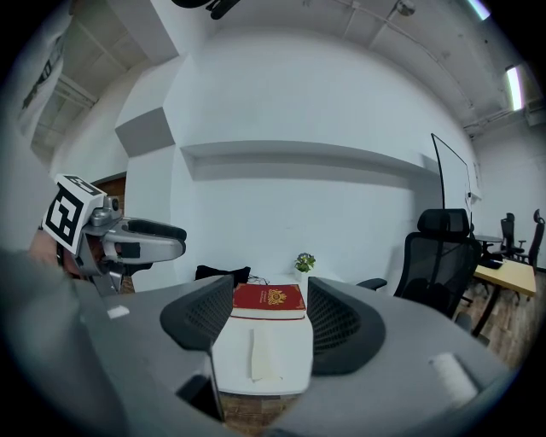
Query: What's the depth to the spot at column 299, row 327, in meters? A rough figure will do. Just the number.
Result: 0.34
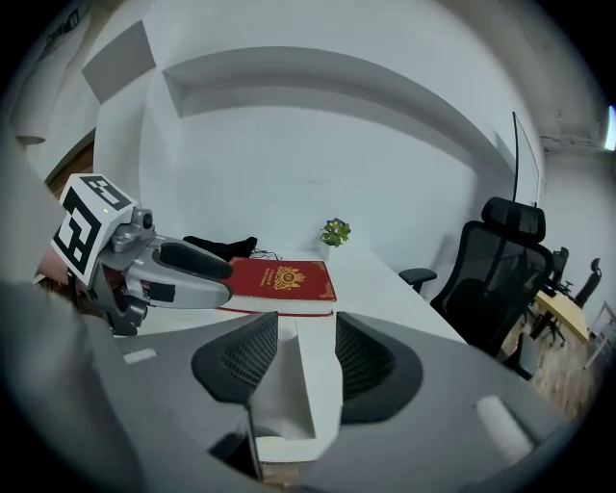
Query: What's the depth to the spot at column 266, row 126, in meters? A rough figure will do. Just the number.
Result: 0.42
